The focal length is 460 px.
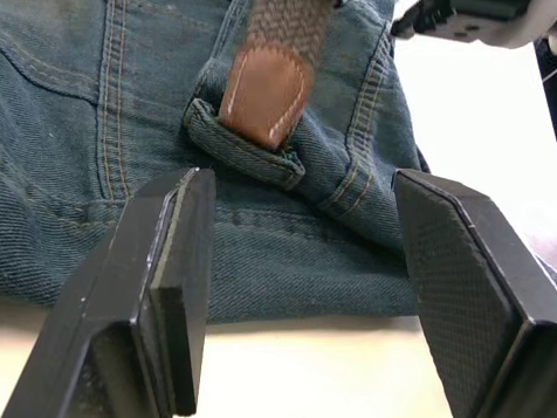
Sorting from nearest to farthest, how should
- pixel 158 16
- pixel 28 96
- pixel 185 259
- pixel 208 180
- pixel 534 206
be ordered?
pixel 185 259 → pixel 208 180 → pixel 28 96 → pixel 158 16 → pixel 534 206

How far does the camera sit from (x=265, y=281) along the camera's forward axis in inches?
6.61

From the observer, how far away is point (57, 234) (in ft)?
0.464

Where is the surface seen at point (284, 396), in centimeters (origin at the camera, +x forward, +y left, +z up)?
(15.6, -0.2, -6.2)

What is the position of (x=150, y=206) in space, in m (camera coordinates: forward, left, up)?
(0.071, 0.020, 0.000)

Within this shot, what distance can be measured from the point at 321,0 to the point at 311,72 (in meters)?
0.033

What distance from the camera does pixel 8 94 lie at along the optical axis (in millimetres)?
160

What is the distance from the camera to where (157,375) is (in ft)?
0.201

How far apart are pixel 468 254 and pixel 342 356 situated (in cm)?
12.0

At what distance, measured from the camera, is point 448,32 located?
0.207 meters

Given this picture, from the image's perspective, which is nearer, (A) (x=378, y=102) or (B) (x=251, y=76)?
(B) (x=251, y=76)

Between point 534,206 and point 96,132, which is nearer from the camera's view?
point 96,132

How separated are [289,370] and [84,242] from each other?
8.1 cm

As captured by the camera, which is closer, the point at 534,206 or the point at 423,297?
the point at 423,297

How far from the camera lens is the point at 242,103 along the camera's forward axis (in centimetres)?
17.8

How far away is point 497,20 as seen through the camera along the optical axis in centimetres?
19.4

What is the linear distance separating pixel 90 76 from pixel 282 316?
4.89 inches

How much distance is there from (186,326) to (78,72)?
159 mm

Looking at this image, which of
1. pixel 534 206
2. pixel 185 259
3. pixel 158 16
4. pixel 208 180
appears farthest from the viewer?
pixel 534 206

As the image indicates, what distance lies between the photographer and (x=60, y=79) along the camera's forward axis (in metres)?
0.177

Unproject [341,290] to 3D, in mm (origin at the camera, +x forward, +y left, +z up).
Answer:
(181, -24, -31)

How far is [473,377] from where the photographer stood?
0.066 metres
